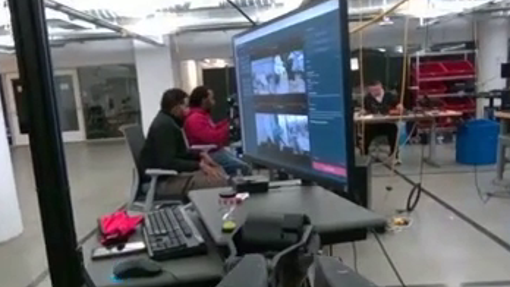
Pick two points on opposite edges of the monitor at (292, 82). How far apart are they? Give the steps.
Real size ≈ 41.3 cm
Edge pixels: (289, 13), (298, 176)
Apparent size = √((298 - 289)² + (176 - 13)²) = 163 px
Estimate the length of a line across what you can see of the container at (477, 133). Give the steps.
Real size ≈ 60.5 cm
Edge pixels: (477, 119), (477, 164)
Apparent size = 164 - 119 = 45 px
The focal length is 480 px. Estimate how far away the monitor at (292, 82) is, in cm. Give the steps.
Depth = focal length · real size / apparent size = 480 · 41.3 / 163 = 121.6 cm
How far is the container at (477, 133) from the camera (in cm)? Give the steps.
Depth = focal length · real size / apparent size = 480 · 60.5 / 45 = 645.3 cm
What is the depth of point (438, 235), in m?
4.209
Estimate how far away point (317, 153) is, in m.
1.165
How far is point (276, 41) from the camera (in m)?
1.276
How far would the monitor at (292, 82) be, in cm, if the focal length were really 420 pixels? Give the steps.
Depth = focal length · real size / apparent size = 420 · 41.3 / 163 = 106.4 cm
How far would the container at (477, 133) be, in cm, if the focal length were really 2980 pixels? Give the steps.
Depth = focal length · real size / apparent size = 2980 · 60.5 / 45 = 4006.4 cm
